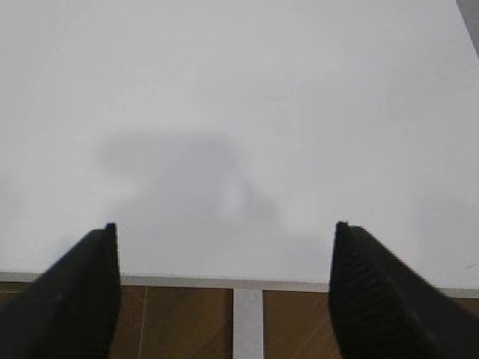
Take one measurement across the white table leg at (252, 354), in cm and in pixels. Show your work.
Actual span ≈ 6.9 cm
Endpoints: (232, 354), (264, 354)
Span in the image = 264 - 232 = 32 px
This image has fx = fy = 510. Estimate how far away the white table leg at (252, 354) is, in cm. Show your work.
Depth = focal length · actual span / span in the image = 510 · 6.9 / 32 = 110.0 cm
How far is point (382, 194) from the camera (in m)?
0.36
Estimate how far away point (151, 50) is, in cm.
42.2
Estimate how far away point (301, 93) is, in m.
0.41
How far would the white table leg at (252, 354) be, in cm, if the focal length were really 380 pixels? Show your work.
Depth = focal length · actual span / span in the image = 380 · 6.9 / 32 = 81.9 cm
